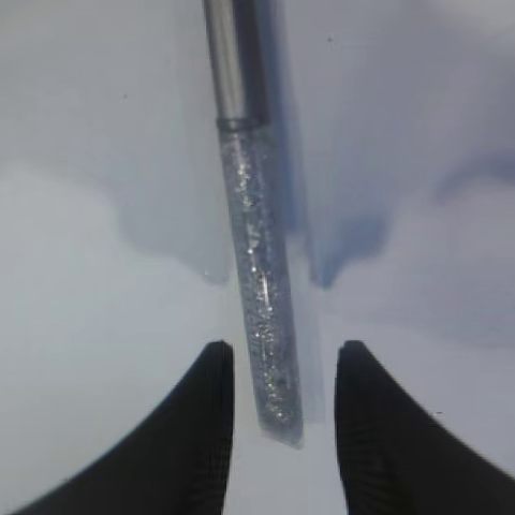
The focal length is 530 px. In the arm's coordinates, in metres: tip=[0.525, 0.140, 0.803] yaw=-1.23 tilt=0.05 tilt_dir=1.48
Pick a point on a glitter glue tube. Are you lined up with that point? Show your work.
Glitter glue tube: at (258, 278)
Going straight down, the gripper lands at: (287, 319)
Gap right in the picture ≈ -0.007 m
Gap up in the picture ≈ 0.012 m
Picture right, in the arm's axes = (cos(yaw), sin(yaw)) = (cos(-1.23), sin(-1.23)) = (0.334, -0.942)
Picture up, in the arm's axes = (-sin(yaw), cos(yaw)) = (0.942, 0.334)
Move = gap right × picture right + gap up × picture up = -0.007 × (0.334, -0.942) + 0.012 × (0.942, 0.334) = (0.009, 0.011) m
Goal = tip + move = (0.525, 0.140) + (0.009, 0.011) = (0.534, 0.151) m
Distance to move = √(0.009² + 0.011²) = 0.014 m
Lined up (within 0.02 m)? 0.014 < 0.02, so yes
